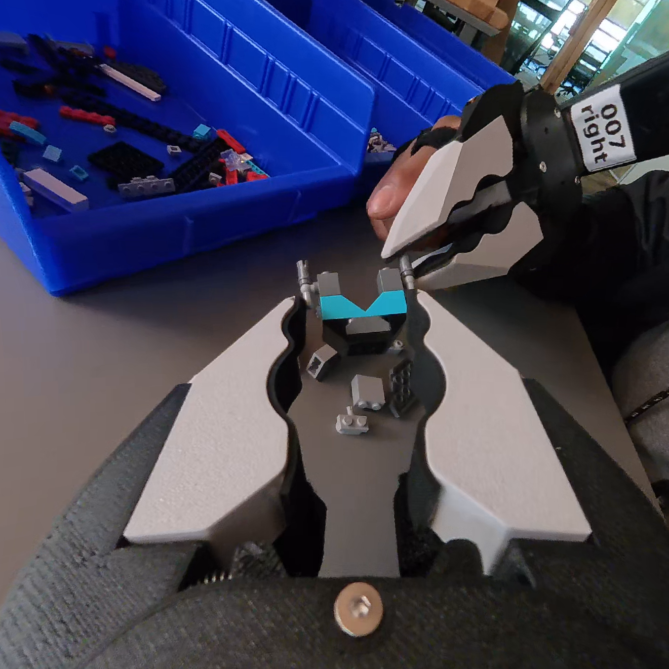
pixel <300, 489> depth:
17.9 centimetres
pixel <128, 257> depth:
19.1 centimetres
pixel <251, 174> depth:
31.3 centimetres
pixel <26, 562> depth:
13.6 centimetres
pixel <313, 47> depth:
27.2 centimetres
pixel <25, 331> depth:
18.6 centimetres
